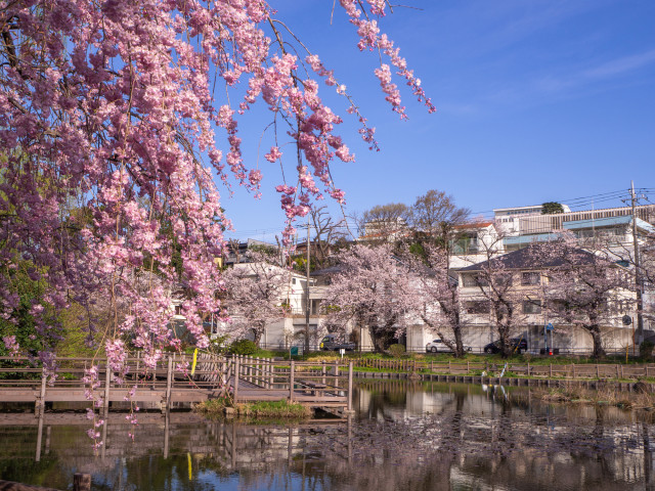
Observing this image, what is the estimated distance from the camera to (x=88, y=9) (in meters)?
5.50

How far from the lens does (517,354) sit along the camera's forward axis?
44.2m

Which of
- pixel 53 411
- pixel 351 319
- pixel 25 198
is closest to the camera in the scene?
pixel 25 198

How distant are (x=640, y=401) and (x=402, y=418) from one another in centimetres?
1106

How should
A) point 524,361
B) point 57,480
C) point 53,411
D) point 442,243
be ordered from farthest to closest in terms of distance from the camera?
point 442,243, point 524,361, point 53,411, point 57,480

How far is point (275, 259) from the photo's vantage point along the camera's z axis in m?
55.8

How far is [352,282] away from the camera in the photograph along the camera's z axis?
48156 millimetres

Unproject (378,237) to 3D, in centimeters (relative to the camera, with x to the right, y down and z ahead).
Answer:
(525, -80, 6294)

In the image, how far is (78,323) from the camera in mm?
21969

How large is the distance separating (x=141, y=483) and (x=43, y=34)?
8487mm

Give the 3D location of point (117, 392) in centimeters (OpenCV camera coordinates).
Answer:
(-674, 471, 1947)

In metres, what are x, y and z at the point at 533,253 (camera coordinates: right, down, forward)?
(15.61, 0.58, 45.97)

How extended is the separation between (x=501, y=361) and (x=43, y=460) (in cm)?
3296

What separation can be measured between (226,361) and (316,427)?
13.2 feet

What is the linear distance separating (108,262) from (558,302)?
44.5m

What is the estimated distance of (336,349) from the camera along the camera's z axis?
52750 mm

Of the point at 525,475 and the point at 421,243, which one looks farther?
the point at 421,243

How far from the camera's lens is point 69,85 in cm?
513

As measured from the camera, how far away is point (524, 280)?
45938 millimetres

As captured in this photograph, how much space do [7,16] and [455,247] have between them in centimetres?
6228

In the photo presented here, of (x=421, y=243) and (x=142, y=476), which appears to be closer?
(x=142, y=476)

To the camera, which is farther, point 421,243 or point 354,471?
point 421,243

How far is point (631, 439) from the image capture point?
56.4 ft
